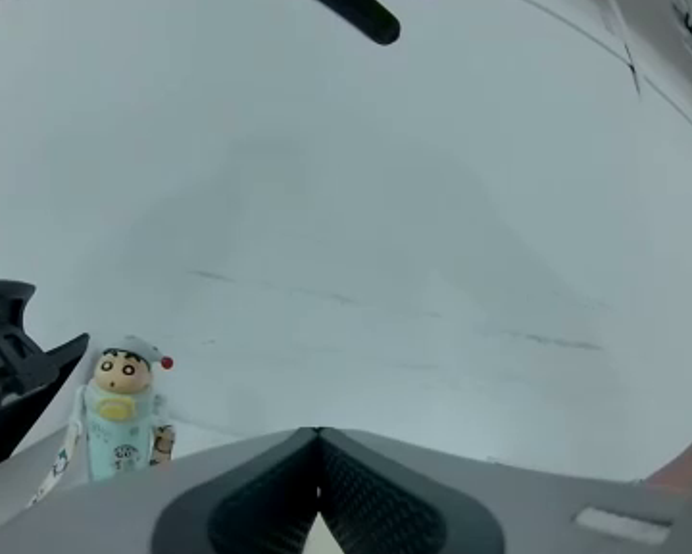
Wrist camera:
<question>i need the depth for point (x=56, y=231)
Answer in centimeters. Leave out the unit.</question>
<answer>43.0</answer>
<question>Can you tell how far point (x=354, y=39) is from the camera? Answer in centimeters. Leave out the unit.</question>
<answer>54.7</answer>
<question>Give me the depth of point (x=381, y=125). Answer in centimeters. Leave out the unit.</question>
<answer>54.8</answer>
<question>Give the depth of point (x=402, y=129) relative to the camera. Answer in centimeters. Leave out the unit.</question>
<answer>55.5</answer>
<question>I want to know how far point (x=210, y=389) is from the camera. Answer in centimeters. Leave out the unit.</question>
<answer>47.8</answer>
